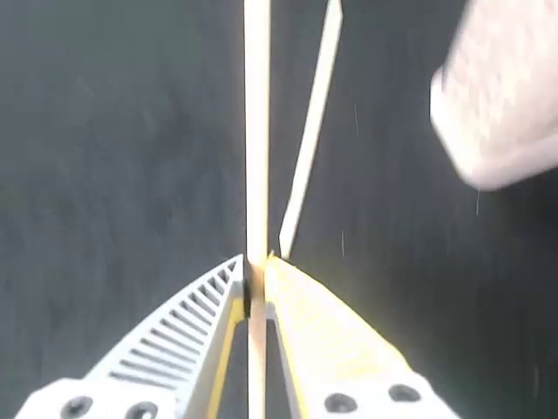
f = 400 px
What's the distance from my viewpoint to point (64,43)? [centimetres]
Approximately 34.0 centimetres.
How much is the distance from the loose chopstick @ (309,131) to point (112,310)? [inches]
It's about 7.1 inches.
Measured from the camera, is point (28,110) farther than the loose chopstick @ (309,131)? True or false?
true
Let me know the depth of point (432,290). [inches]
I'd say 9.3 inches.
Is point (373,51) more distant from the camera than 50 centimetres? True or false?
false
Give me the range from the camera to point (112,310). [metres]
About 0.262 metres.
